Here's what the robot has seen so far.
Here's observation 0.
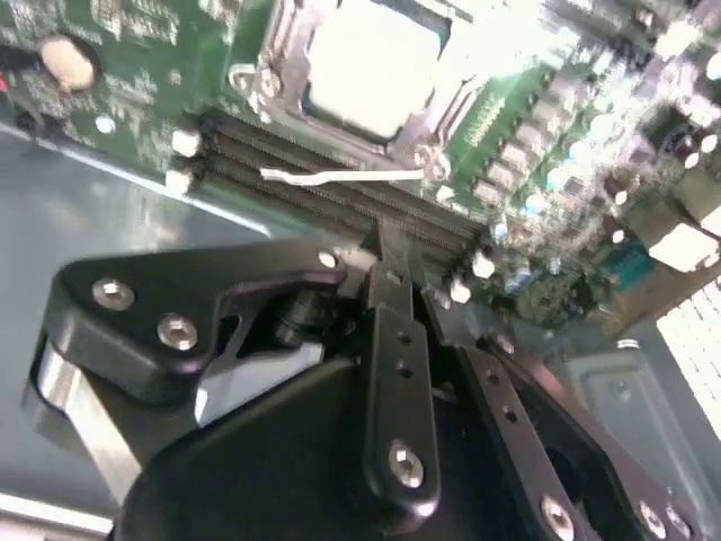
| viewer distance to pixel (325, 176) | 21.1 cm |
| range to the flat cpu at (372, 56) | 16.9 cm |
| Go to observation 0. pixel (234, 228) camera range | 22.0 cm |
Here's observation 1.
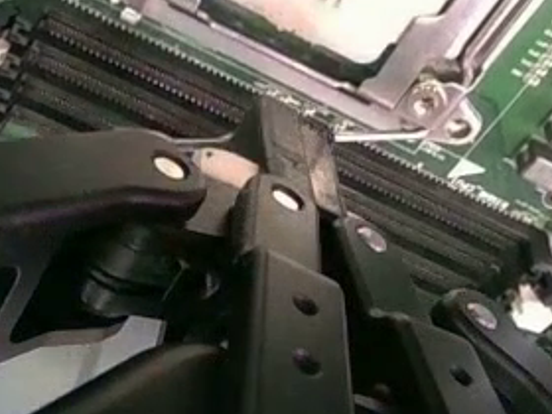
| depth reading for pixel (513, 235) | 20.3 cm |
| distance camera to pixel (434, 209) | 20.3 cm |
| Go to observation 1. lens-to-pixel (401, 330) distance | 10.2 cm |
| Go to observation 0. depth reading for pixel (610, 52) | 16.7 cm |
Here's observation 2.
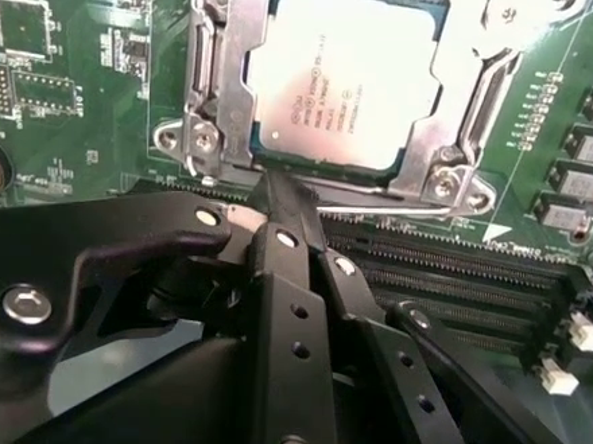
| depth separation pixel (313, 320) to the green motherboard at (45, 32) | 5.6 cm |
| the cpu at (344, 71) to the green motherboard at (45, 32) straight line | 8.7 cm |
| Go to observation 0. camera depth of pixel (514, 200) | 21.3 cm |
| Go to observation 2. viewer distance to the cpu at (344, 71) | 14.0 cm |
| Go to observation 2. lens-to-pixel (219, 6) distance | 13.7 cm |
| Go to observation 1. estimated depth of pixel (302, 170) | 13.9 cm |
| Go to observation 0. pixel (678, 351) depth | 19.0 cm |
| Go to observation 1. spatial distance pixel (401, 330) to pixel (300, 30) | 8.5 cm |
